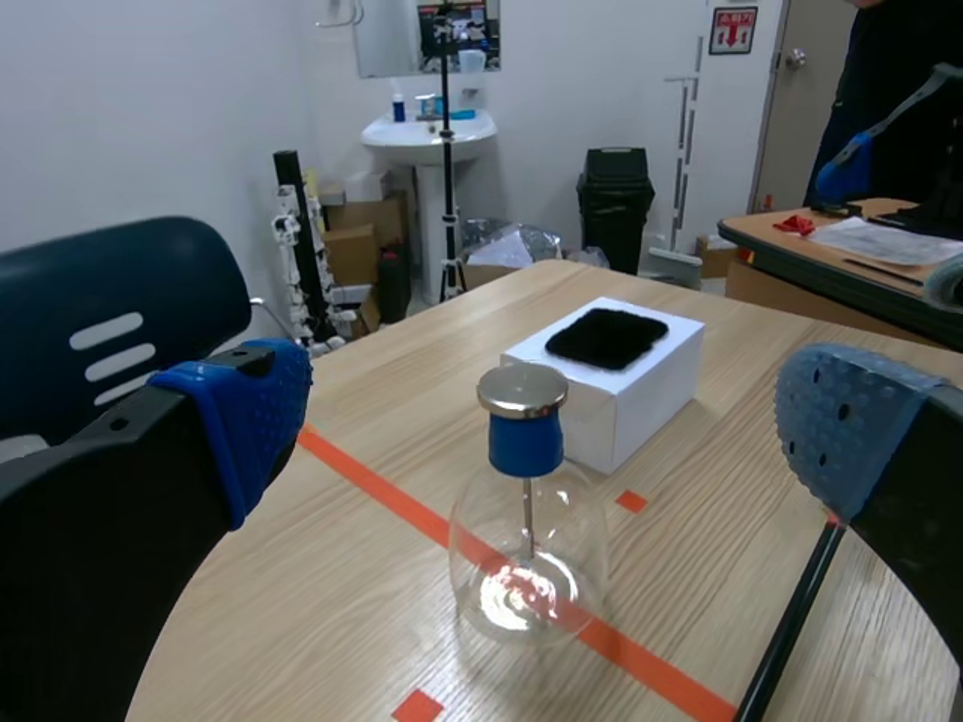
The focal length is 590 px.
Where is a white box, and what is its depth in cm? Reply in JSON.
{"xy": [617, 409], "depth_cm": 44.6}
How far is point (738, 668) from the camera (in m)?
0.33
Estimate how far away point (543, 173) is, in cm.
270.6
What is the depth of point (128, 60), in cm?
182.3
